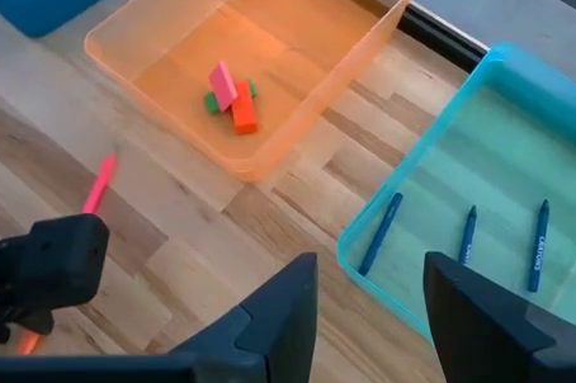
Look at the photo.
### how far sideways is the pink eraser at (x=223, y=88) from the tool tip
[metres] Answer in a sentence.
The side offset from the fingertips to the pink eraser at (x=223, y=88) works out to 0.119 metres left.

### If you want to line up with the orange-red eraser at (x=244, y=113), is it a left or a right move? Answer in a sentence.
The orange-red eraser at (x=244, y=113) is positioned to the gripper's left.

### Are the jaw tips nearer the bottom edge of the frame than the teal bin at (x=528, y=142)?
Yes.

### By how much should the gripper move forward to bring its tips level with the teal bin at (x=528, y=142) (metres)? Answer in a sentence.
The approach-axis offset between the TCP and the teal bin at (x=528, y=142) is 0.310 metres.

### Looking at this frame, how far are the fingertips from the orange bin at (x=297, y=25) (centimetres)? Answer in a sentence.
The orange bin at (x=297, y=25) sits 39.4 centimetres from the gripper's fingertips.

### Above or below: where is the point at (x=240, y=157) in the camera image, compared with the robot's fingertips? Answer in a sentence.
In the camera image, the point at (x=240, y=157) is above the robot's fingertips.

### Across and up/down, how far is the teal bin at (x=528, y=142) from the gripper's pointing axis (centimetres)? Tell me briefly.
Shift 18.0 centimetres right and 3.6 centimetres down.

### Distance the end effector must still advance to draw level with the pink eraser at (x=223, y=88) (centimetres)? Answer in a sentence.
Along where the gripper points, the separation between its tips and the pink eraser at (x=223, y=88) is 30.1 centimetres.

